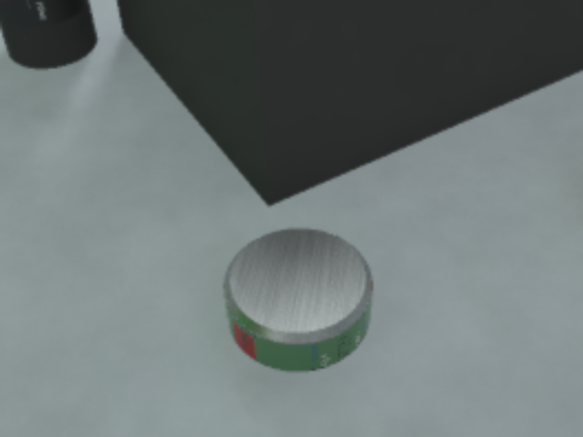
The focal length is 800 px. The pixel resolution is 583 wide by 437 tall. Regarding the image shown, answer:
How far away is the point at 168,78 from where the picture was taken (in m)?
0.632

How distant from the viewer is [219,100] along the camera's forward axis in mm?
545

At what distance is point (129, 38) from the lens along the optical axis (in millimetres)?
691

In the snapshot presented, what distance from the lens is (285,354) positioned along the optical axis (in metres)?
0.433

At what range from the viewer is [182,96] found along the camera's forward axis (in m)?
0.619

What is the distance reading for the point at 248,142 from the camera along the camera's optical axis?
527mm

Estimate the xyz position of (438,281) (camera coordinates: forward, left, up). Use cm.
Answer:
(49.2, -9.1, -3.9)

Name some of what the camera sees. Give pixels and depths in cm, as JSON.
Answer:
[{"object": "can", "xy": [299, 299], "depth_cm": 44.1}]

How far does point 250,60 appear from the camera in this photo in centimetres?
46.8

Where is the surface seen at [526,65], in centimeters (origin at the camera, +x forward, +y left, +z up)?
(59.8, -18.0, 11.7)

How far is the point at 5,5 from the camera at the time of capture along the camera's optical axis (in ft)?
2.054
